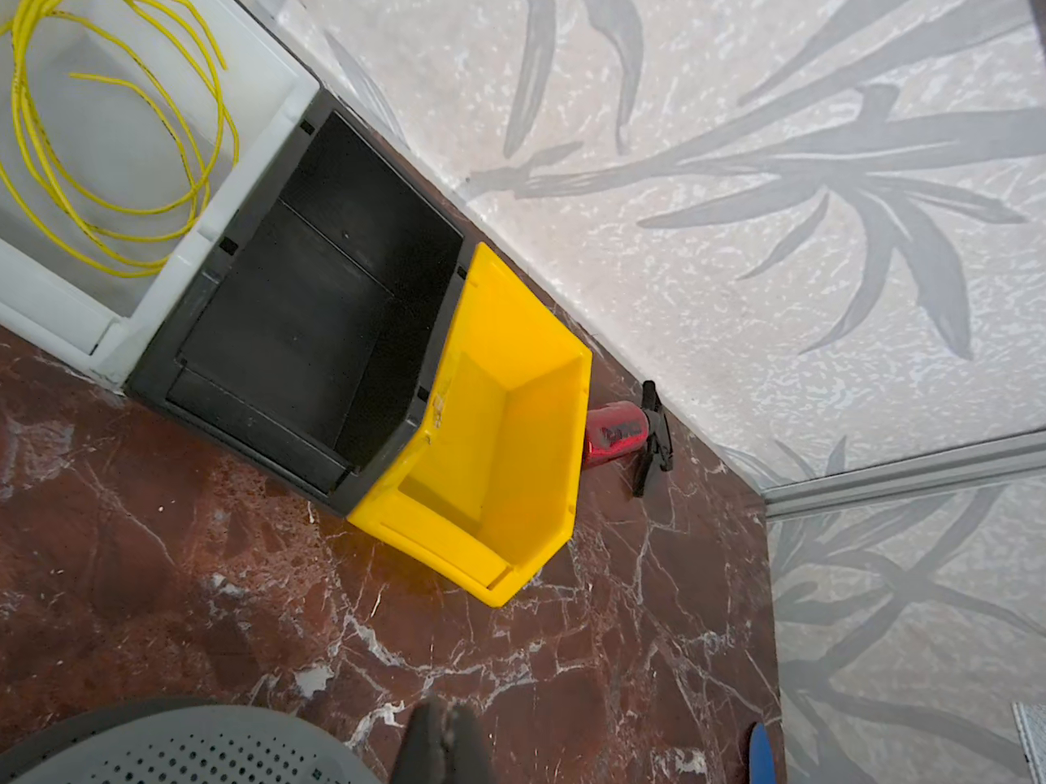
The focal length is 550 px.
If you guide a person facing the camera toward the black bin at (292, 356) by clock directions, with 12 straight ahead, is it closer to 3 o'clock or 9 o'clock?
3 o'clock
In a left-to-right scan of the image, is the black bin at (292, 356) met after or before the midpoint?
before
